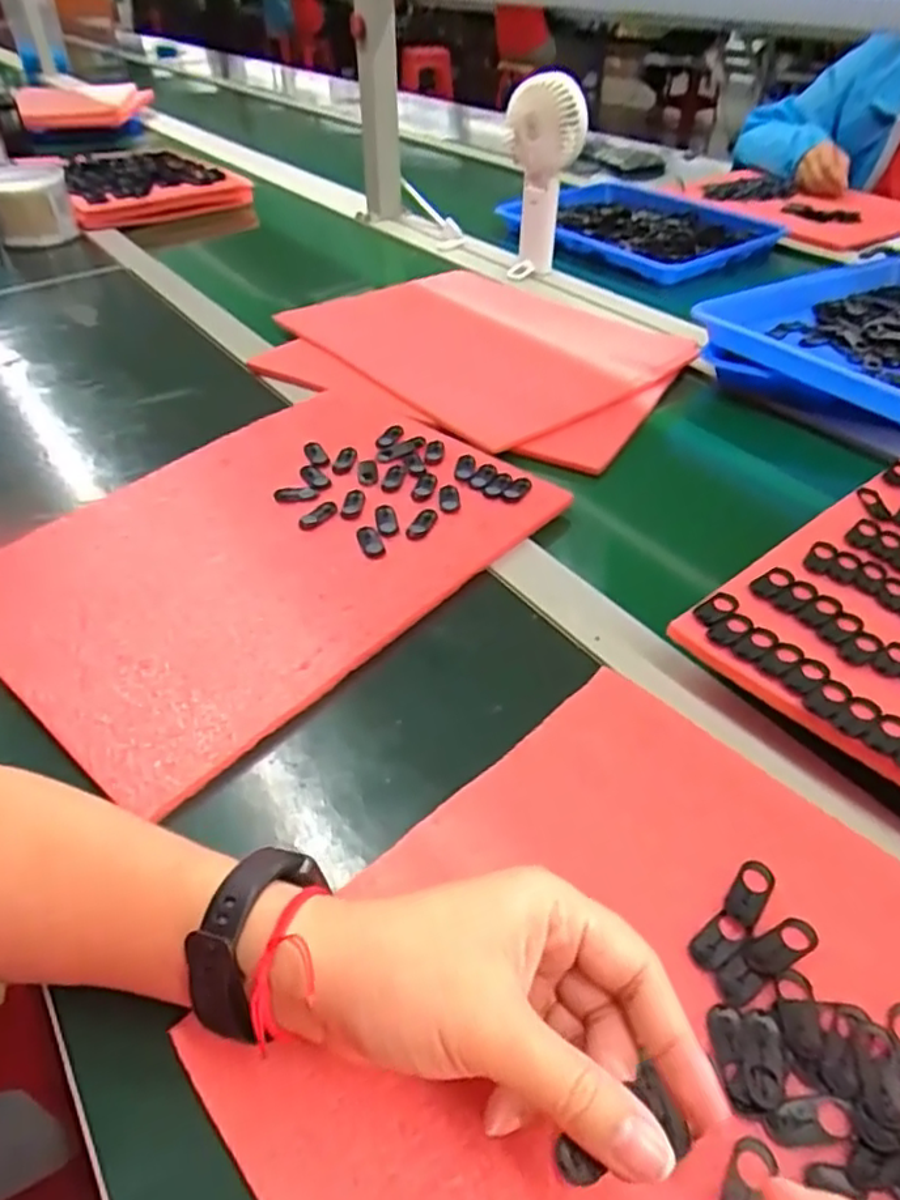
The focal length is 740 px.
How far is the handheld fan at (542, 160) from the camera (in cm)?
86.3
